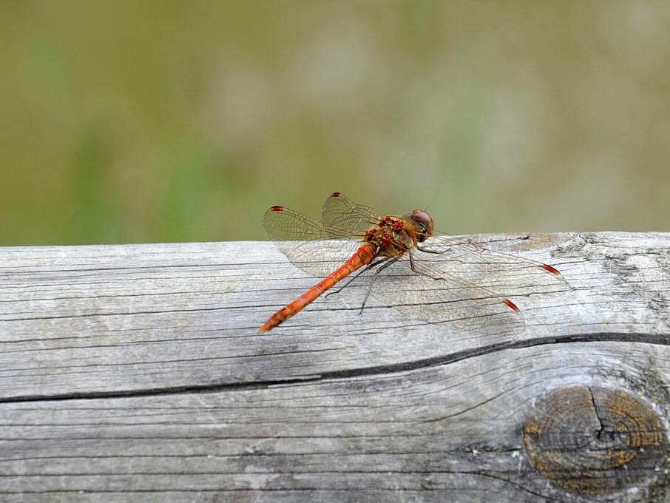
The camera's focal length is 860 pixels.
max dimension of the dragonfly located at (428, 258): 5.3 cm.
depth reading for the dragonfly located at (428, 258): 15.5 cm.
